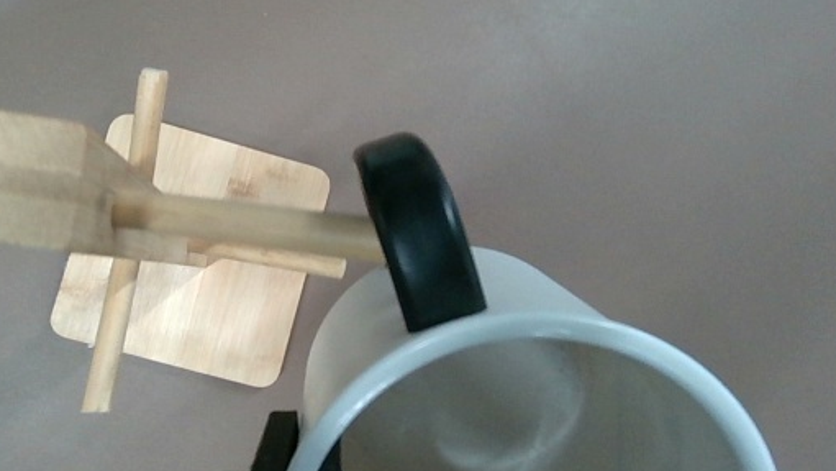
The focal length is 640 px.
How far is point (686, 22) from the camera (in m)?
0.52
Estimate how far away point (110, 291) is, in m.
0.22
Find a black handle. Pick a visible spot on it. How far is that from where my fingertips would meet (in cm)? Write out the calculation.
Where the fingertips would meet: pixel (301, 470), depth ≈ 16.4 cm
Black handle: pixel (418, 232), depth ≈ 11.9 cm
Ahead = object depth - fingertip depth = 11.9 - 16.4 = -4.5 cm
Right of the fingertips ≈ 2.5 cm
Down from the fingertips ≈ -6.2 cm
Distance = √(ahead² + right² + down²) = √((-4.5)² + 2.5² + (-6.2)²) = 8.1 cm
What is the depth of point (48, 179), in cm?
11.7
